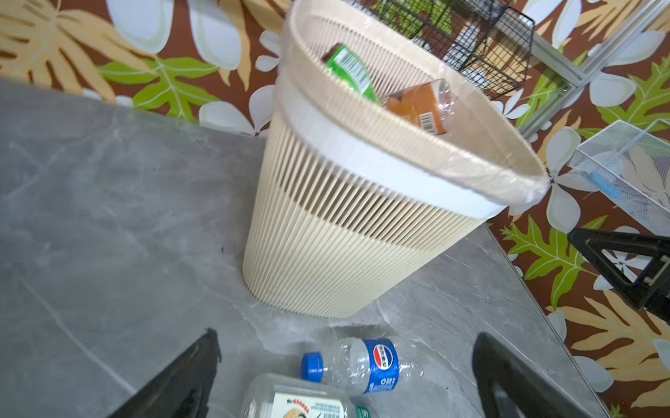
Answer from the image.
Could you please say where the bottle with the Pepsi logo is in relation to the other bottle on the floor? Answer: The bottle with the Pepsi logo is lying next to the other clear bottle on the grey floor.
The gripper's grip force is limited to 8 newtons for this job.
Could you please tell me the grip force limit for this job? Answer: The grip force limit for this job is 8 newtons.
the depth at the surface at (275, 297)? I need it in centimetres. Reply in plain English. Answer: Approximately 33.9 centimetres.
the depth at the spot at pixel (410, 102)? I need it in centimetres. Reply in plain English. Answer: I'd say 28.7 centimetres.
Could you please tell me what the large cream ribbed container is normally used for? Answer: Holding rubbish
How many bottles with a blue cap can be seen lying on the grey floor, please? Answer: One
